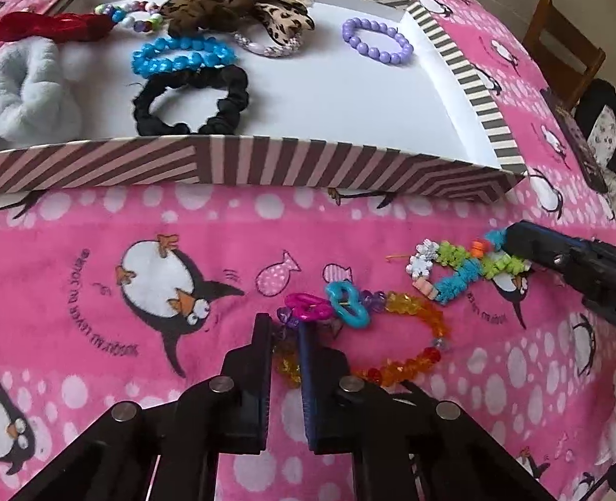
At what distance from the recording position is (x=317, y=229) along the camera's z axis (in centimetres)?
14.8

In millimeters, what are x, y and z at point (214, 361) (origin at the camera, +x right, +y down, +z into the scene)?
(-36, 44, 116)

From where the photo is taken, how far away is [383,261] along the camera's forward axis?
0.494ft

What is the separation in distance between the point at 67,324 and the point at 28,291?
0.028 metres

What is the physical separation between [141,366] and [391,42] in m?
0.304

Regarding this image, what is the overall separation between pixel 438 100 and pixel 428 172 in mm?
116

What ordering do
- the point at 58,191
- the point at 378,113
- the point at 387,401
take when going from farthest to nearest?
1. the point at 378,113
2. the point at 58,191
3. the point at 387,401

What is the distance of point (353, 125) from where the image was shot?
17.8cm

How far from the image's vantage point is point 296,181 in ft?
0.475

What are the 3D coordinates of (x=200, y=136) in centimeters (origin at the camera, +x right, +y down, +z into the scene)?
(-3.9, -4.2, 10.6)

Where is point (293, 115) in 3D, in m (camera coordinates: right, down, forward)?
(-0.007, -0.077, 0.169)

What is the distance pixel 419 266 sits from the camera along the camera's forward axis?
0.499ft

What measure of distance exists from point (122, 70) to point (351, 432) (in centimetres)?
22.6

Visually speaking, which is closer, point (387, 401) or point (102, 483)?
point (102, 483)

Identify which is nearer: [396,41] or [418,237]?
[418,237]

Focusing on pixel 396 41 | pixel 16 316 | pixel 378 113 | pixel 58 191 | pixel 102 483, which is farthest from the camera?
pixel 396 41

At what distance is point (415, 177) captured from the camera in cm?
14.8

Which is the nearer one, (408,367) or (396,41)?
(408,367)

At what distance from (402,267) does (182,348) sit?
0.109 m

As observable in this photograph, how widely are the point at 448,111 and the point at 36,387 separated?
30.8 centimetres

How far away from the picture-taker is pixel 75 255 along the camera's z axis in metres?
0.114

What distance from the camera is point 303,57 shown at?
19.4 cm

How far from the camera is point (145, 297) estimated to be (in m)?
0.117
